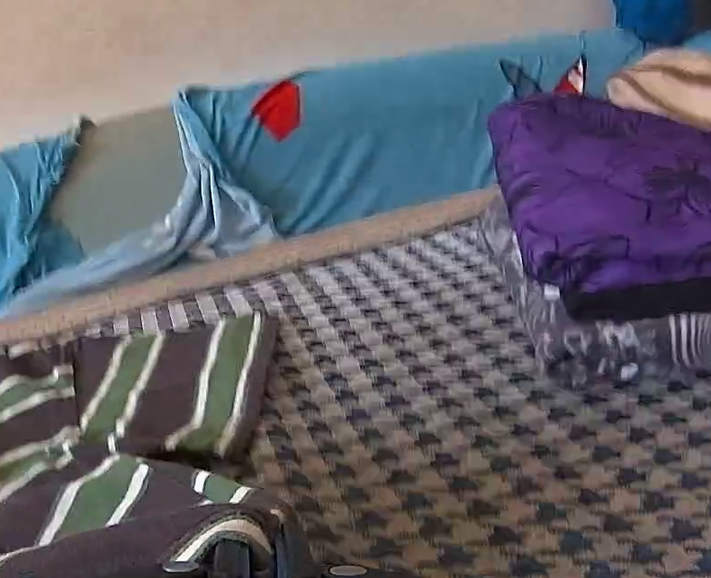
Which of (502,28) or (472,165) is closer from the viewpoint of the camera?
(472,165)

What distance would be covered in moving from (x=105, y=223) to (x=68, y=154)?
76 millimetres

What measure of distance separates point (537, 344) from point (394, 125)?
361 mm

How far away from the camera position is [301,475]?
0.35 meters

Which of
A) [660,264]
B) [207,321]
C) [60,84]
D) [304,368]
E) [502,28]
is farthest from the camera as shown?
[502,28]

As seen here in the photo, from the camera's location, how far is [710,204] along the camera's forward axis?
1.119 ft

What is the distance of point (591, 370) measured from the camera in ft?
1.20

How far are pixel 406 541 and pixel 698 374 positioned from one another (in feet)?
0.70

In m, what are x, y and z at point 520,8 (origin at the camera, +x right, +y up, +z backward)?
(0.214, 0.353, -0.776)

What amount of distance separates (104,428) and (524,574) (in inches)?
10.73

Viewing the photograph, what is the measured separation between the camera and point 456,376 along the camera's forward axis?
417 millimetres

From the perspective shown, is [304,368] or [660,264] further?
[304,368]

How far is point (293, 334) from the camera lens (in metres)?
0.49

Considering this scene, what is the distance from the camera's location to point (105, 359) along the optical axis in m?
0.48

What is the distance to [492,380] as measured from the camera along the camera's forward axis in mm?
408

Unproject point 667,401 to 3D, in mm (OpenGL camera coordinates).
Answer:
(182, -59, -355)

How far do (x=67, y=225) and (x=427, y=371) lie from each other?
36.2 cm

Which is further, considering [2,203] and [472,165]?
[472,165]

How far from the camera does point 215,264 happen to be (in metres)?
0.60

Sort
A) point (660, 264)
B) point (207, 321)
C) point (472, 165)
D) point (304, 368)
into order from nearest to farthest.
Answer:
point (660, 264) < point (304, 368) < point (207, 321) < point (472, 165)

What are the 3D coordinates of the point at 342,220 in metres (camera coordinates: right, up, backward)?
(-0.012, 0.067, -0.656)

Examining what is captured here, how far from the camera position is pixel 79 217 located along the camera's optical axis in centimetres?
58.2

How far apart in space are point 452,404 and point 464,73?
1.439 ft
